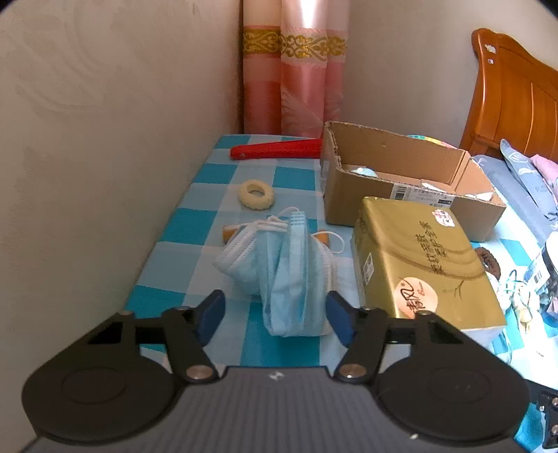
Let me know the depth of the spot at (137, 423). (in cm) 3.8 cm
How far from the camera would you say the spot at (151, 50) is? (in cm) 17.3 cm
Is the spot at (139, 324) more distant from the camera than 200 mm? No
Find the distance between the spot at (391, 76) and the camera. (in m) 0.880 m
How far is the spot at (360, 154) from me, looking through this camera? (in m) 0.347 m
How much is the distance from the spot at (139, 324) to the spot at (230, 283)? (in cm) 13.7 cm
